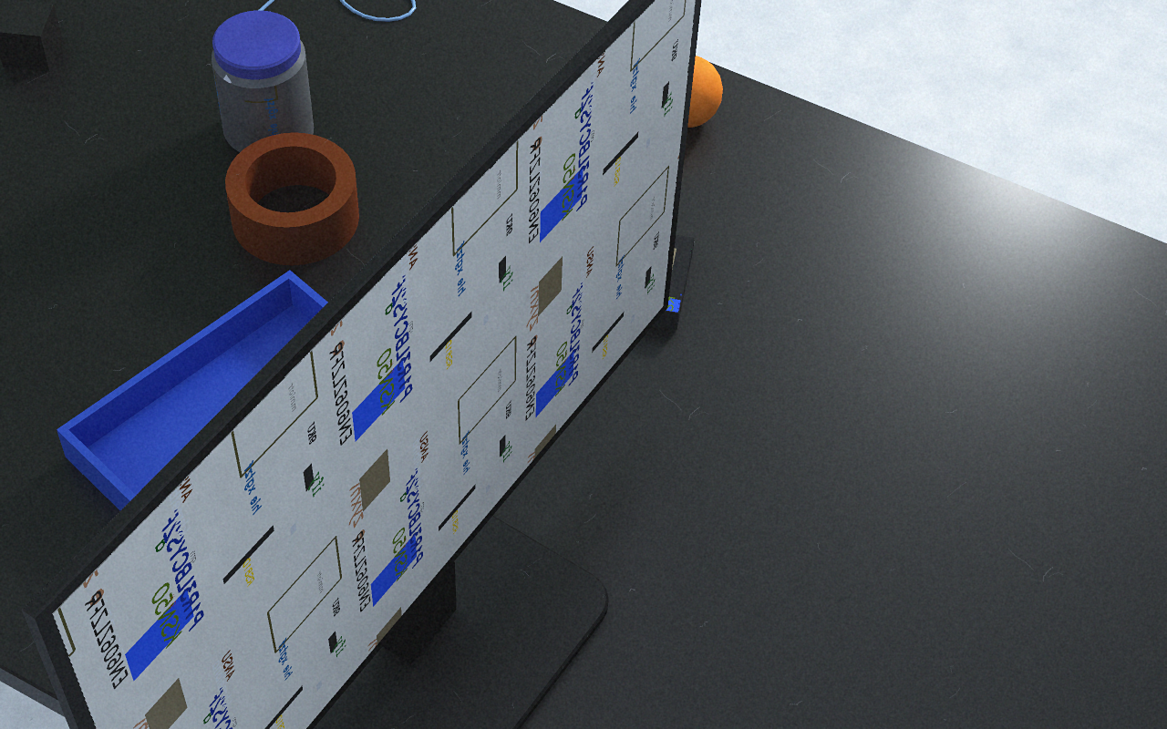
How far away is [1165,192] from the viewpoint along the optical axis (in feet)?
9.20

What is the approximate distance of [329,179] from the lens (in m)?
1.60

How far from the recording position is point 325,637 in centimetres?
114.1

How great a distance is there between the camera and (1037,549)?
1421 mm

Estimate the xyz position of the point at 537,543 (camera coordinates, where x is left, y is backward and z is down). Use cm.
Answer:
(3.4, -139.7, 13.4)

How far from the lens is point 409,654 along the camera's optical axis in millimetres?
1321

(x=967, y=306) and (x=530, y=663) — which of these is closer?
(x=530, y=663)

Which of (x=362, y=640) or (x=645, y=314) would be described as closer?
(x=362, y=640)

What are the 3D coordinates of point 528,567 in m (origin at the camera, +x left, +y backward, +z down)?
(0.041, -1.384, 0.150)

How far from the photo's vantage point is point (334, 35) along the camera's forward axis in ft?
5.71

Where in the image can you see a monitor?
(402, 446)

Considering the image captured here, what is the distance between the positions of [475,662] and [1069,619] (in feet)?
1.45

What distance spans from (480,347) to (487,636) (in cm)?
29.7

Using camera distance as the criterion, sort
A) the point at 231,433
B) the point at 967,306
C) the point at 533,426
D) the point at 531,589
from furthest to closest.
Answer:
the point at 967,306
the point at 531,589
the point at 533,426
the point at 231,433

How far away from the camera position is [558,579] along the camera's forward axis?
4.523ft

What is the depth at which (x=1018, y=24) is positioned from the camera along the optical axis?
9.915ft

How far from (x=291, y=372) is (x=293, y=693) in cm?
28.5

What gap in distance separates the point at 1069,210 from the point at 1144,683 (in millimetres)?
465
